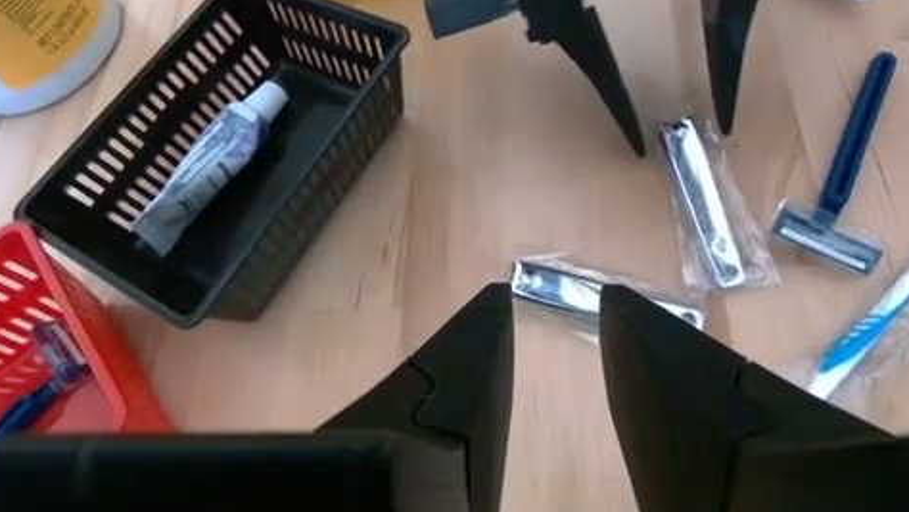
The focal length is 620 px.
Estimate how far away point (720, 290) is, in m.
0.259
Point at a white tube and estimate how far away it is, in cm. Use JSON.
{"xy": [225, 146], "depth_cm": 29.8}
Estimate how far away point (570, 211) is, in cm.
28.5
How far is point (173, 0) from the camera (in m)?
0.391
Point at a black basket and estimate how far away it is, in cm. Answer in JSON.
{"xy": [263, 31], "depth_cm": 32.7}
